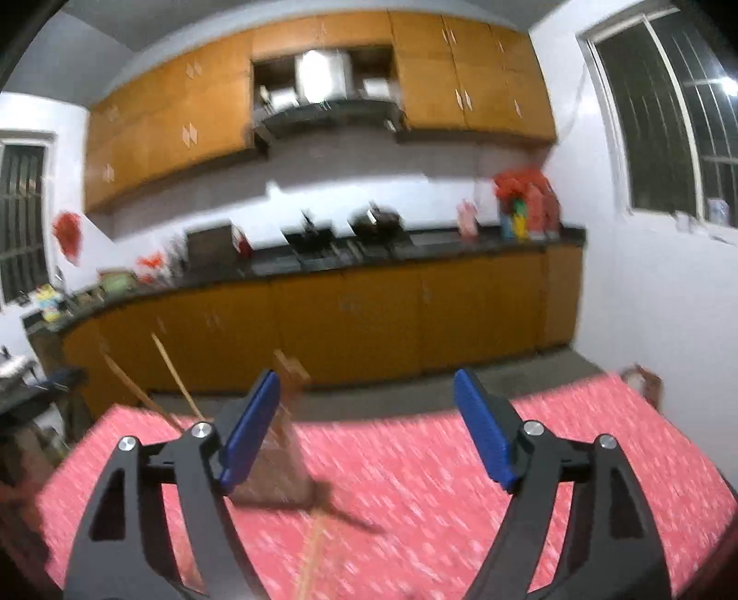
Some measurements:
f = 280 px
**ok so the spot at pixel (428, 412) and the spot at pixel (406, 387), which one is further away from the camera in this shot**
Of the spot at pixel (428, 412) and the spot at pixel (406, 387), the one sitting further away is the spot at pixel (406, 387).

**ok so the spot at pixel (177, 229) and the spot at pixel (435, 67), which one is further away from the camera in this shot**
Of the spot at pixel (177, 229) and the spot at pixel (435, 67), the one sitting further away is the spot at pixel (177, 229).

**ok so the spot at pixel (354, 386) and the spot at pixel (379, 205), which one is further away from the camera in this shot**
Of the spot at pixel (354, 386) and the spot at pixel (379, 205), the one sitting further away is the spot at pixel (379, 205).

